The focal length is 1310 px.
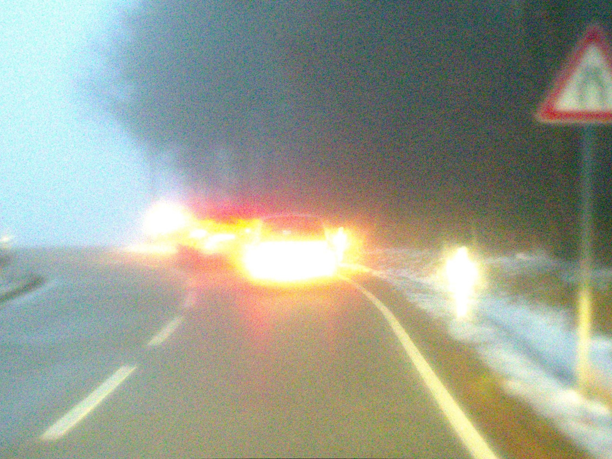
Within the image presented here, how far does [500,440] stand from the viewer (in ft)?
28.9

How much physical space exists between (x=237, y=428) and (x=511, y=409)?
211cm

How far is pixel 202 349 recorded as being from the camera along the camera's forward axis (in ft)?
46.5

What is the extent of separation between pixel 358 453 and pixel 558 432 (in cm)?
134

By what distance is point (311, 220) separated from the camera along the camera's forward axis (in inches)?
898

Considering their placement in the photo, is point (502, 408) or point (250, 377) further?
point (250, 377)

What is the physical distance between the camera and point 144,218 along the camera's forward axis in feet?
176

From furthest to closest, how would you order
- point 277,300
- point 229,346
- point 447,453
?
1. point 277,300
2. point 229,346
3. point 447,453

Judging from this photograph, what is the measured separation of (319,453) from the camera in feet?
26.8

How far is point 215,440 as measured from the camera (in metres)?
8.64

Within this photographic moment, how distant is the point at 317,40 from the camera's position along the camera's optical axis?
145 feet

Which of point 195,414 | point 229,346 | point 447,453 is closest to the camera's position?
point 447,453

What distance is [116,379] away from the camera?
38.6ft

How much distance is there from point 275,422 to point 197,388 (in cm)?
225

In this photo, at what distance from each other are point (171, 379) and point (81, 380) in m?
0.88

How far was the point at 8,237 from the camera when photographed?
104ft

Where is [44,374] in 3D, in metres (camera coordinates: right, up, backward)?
(-2.46, -1.36, -12.32)

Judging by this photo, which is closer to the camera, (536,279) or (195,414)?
(195,414)

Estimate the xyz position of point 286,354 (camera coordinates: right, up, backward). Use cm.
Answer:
(-20, -127, -1350)

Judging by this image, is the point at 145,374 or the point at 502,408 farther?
the point at 145,374

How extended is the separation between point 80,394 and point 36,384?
2.19 feet

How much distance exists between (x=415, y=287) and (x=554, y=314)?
3703 mm

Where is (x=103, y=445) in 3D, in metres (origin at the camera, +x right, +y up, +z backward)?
(-1.31, -1.38, -8.44)
